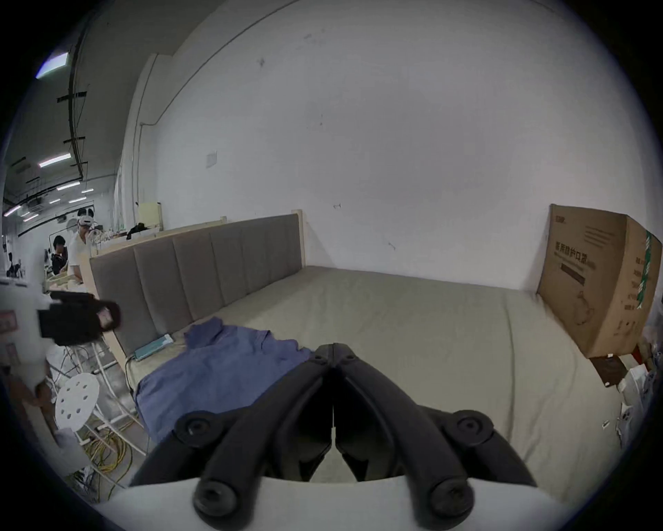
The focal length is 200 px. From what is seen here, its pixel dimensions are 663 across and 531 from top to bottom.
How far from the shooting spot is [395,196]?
38.43 inches

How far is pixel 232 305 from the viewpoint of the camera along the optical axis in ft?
2.594

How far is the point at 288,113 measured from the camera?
1.086 meters

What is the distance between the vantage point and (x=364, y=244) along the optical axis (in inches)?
44.97

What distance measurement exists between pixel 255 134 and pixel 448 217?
148.9 centimetres

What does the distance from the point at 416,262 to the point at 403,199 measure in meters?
0.349

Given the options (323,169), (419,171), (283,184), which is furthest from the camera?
(283,184)

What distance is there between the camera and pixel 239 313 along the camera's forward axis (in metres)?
0.731

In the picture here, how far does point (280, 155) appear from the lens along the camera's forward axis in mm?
1216

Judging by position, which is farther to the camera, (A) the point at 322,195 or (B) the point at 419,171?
(A) the point at 322,195

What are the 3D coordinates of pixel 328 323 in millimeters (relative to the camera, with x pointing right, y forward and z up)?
(-10, 658, -197)

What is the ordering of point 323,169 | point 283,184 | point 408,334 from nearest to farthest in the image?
1. point 408,334
2. point 323,169
3. point 283,184

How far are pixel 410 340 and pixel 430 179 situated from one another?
791 mm

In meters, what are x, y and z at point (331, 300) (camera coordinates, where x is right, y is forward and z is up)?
(0.001, 0.824, -0.147)

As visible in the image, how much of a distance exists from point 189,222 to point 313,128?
203.8cm

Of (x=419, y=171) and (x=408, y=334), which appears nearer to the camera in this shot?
(x=408, y=334)

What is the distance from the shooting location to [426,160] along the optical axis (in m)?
0.840

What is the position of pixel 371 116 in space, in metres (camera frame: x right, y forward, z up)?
(0.223, 0.883, 0.841)

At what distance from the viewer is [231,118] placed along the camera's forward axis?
4.312 ft

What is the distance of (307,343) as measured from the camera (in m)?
0.554

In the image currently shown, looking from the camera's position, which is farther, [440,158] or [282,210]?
[282,210]

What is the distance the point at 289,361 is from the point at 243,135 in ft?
5.622

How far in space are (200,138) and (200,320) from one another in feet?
6.946
